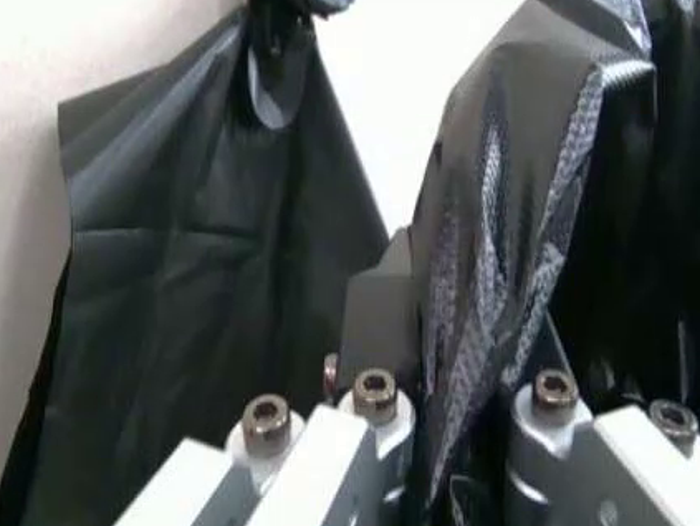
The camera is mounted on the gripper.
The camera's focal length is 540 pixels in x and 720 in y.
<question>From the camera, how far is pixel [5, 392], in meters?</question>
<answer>0.294</answer>
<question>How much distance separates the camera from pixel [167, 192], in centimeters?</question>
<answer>30.5</answer>
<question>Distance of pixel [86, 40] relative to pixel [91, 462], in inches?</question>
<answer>6.4</answer>
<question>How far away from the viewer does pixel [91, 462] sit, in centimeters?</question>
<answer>28.6</answer>
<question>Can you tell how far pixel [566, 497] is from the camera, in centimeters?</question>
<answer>8.8</answer>
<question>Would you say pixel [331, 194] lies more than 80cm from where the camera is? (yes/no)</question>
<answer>no</answer>
